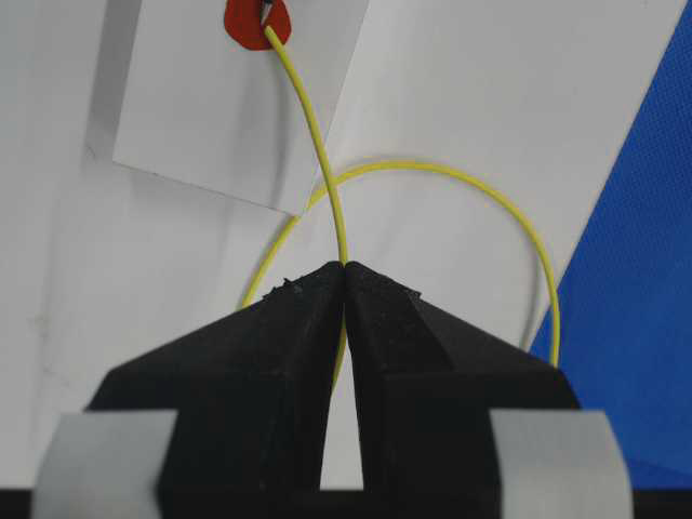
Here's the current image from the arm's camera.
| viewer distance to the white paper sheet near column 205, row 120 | 18.4 cm |
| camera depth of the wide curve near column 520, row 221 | 22.2 cm |
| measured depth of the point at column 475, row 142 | 21.4 cm |
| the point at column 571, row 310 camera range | 24.5 cm |
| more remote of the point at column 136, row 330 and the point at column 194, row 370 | the point at column 136, row 330 |
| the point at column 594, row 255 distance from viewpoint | 23.7 cm |
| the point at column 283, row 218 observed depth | 21.8 cm |
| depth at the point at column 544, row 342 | 24.5 cm |
